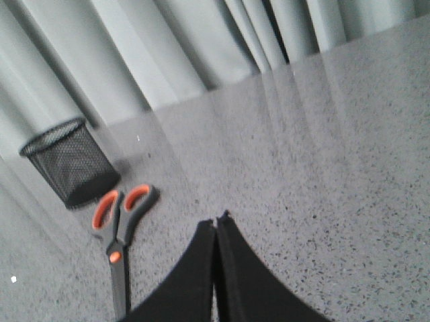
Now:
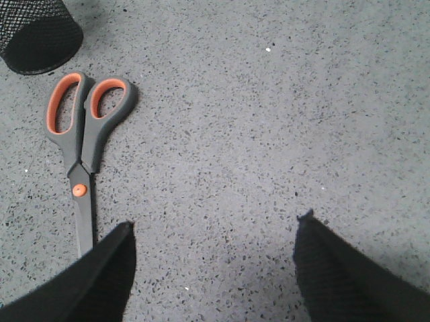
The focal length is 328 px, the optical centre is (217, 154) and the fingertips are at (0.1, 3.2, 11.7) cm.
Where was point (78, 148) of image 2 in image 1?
[114, 231]
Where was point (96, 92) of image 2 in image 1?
[128, 197]
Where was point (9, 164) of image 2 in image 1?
[62, 261]
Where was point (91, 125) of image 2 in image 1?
[124, 215]
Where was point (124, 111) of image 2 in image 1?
[149, 201]
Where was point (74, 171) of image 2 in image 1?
[112, 248]
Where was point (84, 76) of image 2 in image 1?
[120, 191]
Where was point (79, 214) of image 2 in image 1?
[115, 274]
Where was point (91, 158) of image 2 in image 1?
[124, 235]
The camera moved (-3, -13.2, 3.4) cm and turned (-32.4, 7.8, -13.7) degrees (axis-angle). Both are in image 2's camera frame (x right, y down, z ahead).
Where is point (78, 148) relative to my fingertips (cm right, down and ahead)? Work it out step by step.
Same point in image 1: (114, 231)
Lens distortion: small
Corrected for the turn = (114, 231) rotated by (32.4, -7.8, 13.7) degrees = (61, 3)
Shift in y = 3 - 148 = -145 px
Pixels from centre = 3 - 154 = -151 px
Depth = (focal length * move down - pixels from centre * move ahead) / shift = (328 * (-13.2) - (-151) * 3.4) / (-145) = (-4329.6 - (-513.4)) / (-145) = -3816.2 / (-145) = 26.3 cm
Right of the camera = (x - centre x) * depth / focal length = (78 - 217) * 26.3 / 328 = -11.1 cm
Down from the camera = (y - centre y) * depth / focal length = (148 - 154) * 26.3 / 328 = -0.5 cm
Offset = (right, down, depth) - fingertips = (-11.1, -0.5, 26.3) - (0.1, 3.2, 11.7) = (-11.2, -3.7, 14.6) cm
Is that point where the fingertips would close? no
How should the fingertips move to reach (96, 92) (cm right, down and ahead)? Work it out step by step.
Same point in image 1: (128, 197)
Lens distortion: small
Corrected for the turn = (128, 197) rotated by (32.4, -7.8, 13.7) degrees = (79, -34)
Shift in y = -34 - 92 = -126 px
Pixels from centre = -34 - 154 = -188 px
Depth = (focal length * move down - pixels from centre * move ahead) / shift = (328 * (-13.2) - (-188) * 3.4) / (-126) = (-4329.6 - (-639.2)) / (-126) = -3690.4 / (-126) = 29.3 cm
Right of the camera = (x - centre x) * depth / focal length = (96 - 217) * 29.3 / 328 = -10.8 cm
Down from the camera = (y - centre y) * depth / focal length = (92 - 154) * 29.3 / 328 = -5.5 cm
Offset = (right, down, depth) - fingertips = (-10.8, -5.5, 29.3) - (0.1, 3.2, 11.7) = (-10.9, -8.7, 17.6) cm
Is that point where the fingertips would close? no
